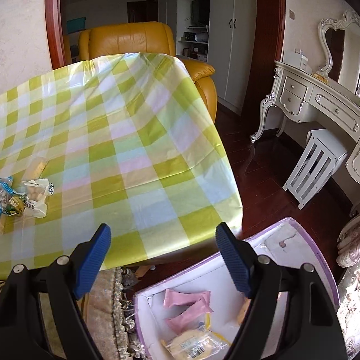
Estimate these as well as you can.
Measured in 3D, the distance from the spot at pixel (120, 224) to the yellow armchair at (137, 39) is 1441 millimetres.
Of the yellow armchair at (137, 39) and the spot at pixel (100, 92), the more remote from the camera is the yellow armchair at (137, 39).
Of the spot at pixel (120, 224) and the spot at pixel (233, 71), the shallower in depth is the spot at pixel (120, 224).
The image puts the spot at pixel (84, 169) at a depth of 284 millimetres.
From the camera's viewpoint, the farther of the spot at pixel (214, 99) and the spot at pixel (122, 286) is the spot at pixel (214, 99).
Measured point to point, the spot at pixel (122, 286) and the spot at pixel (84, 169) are 217 millimetres apart.
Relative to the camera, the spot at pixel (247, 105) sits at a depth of 1469 millimetres.
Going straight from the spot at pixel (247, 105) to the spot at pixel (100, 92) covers 1450 millimetres.
